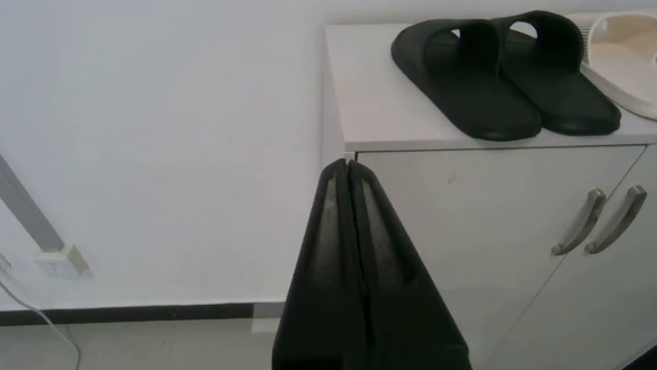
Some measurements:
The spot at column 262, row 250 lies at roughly seventy centimetres from the camera.
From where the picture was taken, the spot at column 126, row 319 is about eighty-one centimetres away.
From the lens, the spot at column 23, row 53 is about forty-four centimetres away.
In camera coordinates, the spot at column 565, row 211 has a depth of thirty-two centimetres.
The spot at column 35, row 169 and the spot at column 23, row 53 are nineteen centimetres apart.
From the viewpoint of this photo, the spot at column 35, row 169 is fifty-five centimetres away.
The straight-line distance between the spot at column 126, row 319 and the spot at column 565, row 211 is eighty-seven centimetres.
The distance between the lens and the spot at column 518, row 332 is forty-seven centimetres.
